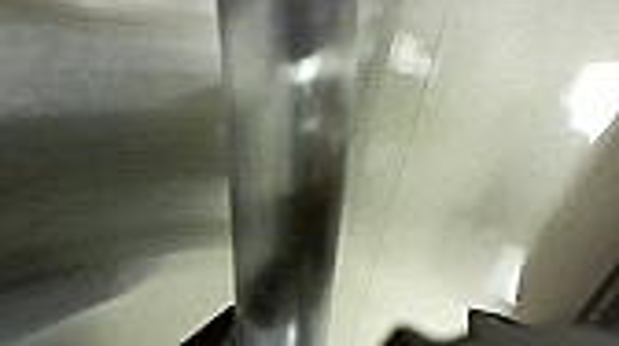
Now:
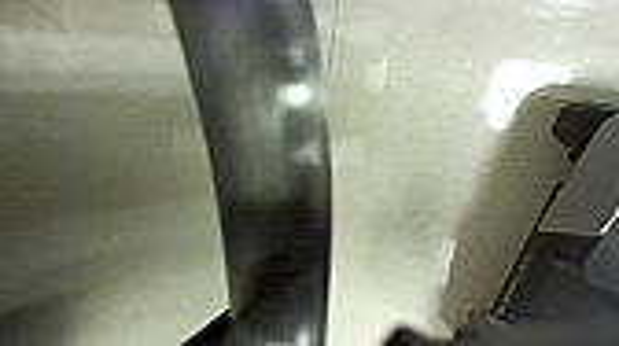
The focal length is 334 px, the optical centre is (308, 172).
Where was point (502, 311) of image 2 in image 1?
[594, 320]
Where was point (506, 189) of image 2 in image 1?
[601, 192]
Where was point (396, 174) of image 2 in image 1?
[473, 168]
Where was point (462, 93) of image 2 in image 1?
[560, 85]
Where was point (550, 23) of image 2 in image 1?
out of view
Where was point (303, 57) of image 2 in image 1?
moved
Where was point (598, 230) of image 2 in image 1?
out of view
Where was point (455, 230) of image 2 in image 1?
[533, 232]
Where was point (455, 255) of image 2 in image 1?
[530, 259]
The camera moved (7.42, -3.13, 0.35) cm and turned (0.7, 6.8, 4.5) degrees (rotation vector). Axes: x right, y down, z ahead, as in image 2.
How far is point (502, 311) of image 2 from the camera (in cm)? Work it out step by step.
Match in image 1: (594, 320)
Lens distortion: small
With the camera's turn undone = (594, 320) rotated by (-0.7, -6.8, -4.5) degrees = (542, 292)
Parallax in x = 542 - 502 = 40 px
Pixels from centre = 542 - 308 = 234 px
Depth = (focal length * move right - pixels from centre * move ahead) / parallax = (334 * 7.42 - 234 * 0.35) / 40 = (2478.28 - 81.9) / 40 = 2396.38 / 40 = 59.9 cm
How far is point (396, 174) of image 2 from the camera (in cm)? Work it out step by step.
Match in image 1: (473, 168)
Lens distortion: small
With the camera's turn undone = (473, 168) rotated by (-0.7, -6.8, -4.5) degrees = (426, 161)
Parallax in x = 426 - 396 = 30 px
Pixels from centre = 426 - 308 = 118 px
Depth = (focal length * move right - pixels from centre * move ahead) / parallax = (334 * 7.42 - 118 * 0.35) / 30 = (2478.28 - 41.3) / 30 = 2436.98 / 30 = 81.2 cm
